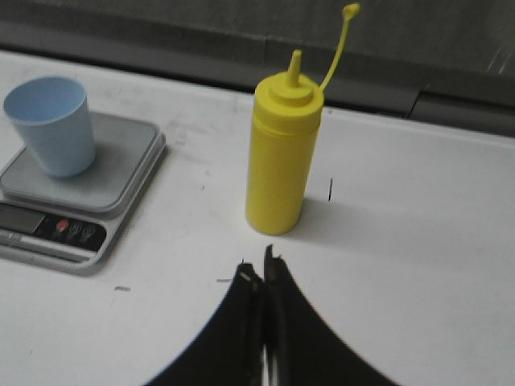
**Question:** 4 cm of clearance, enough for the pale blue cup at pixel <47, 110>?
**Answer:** no

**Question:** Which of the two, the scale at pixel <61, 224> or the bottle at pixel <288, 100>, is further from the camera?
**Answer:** It's the scale.

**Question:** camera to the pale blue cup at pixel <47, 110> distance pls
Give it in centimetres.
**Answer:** Maybe 42.3 cm.

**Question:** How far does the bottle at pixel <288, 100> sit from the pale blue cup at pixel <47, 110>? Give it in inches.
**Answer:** ~10.5 in

